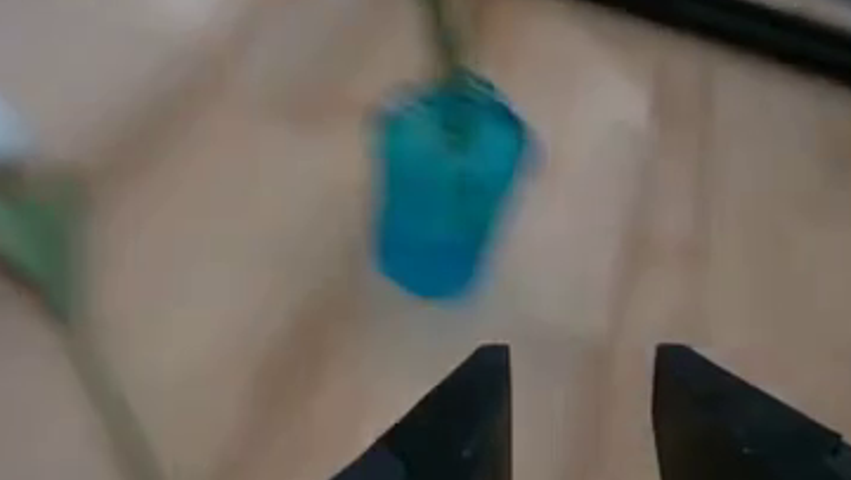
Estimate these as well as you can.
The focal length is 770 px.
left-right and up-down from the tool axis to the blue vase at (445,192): left 4.1 centimeters and down 3.0 centimeters
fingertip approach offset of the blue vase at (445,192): 20.8 centimeters
